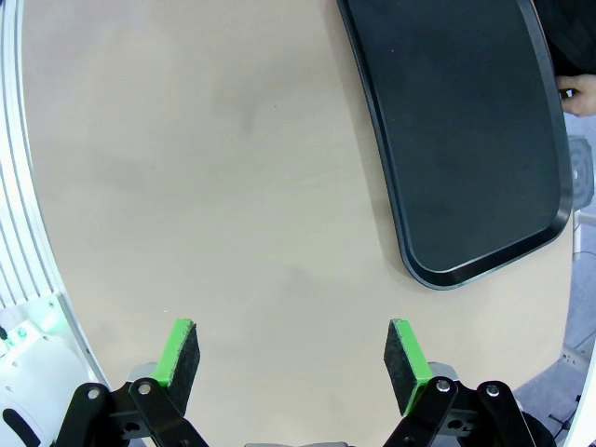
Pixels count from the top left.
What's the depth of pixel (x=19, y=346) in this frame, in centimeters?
33.2 cm
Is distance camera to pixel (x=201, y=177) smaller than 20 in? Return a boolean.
true
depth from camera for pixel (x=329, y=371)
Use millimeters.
321 mm
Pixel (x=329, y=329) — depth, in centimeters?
31.2 cm
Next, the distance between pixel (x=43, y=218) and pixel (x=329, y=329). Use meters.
0.297 m
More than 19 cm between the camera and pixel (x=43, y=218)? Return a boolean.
true
